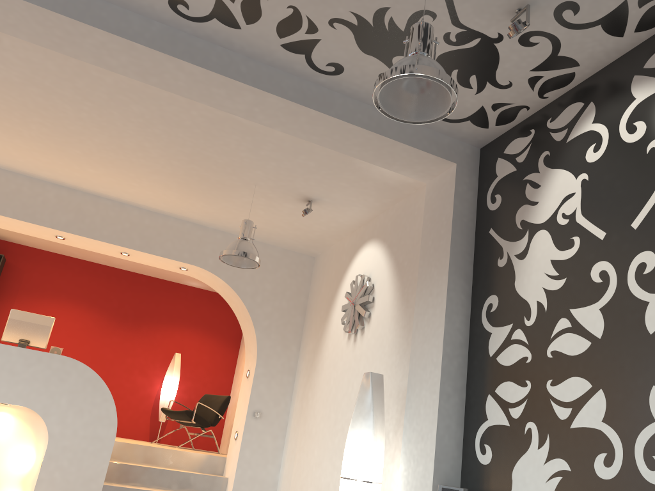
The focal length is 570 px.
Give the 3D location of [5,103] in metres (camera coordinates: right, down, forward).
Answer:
(-2.67, -1.18, 4.71)

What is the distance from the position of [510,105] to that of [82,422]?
4930 mm

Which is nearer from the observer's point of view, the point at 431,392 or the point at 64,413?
the point at 431,392

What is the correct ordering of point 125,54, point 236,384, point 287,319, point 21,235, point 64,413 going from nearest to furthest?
point 125,54
point 64,413
point 287,319
point 21,235
point 236,384

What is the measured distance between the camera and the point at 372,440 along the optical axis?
385cm

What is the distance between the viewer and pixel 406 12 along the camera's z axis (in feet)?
10.3

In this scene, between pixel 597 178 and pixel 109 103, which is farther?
pixel 109 103

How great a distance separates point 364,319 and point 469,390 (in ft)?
5.99

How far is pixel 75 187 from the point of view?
20.3ft

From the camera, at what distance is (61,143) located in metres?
5.24

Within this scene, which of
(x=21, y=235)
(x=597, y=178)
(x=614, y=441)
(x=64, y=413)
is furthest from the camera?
(x=21, y=235)

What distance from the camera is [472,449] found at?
136 inches

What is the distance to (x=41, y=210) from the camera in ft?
19.8

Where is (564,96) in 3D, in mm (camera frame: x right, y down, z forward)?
(1486, -932, 3556)

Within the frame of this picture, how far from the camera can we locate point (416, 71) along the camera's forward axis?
2.38m

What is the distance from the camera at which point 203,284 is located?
9.25 metres

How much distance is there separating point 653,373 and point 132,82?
3.73 metres

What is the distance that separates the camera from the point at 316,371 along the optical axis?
612 cm

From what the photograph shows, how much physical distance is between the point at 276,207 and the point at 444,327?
8.83 feet

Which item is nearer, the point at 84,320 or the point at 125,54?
the point at 125,54

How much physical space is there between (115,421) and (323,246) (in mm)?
2944

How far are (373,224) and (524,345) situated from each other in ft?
8.79

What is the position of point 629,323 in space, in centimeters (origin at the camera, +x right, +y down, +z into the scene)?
(142, 37, 268)
